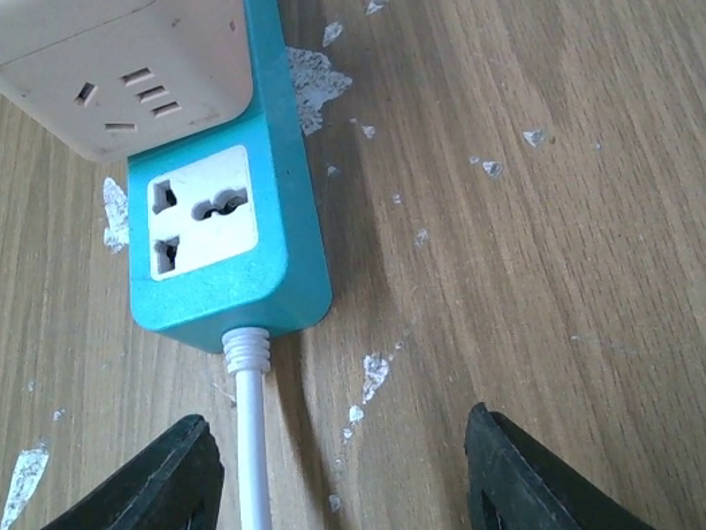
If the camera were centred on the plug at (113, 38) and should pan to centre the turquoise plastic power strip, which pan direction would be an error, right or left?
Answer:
left
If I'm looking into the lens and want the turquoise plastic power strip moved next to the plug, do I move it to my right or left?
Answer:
right
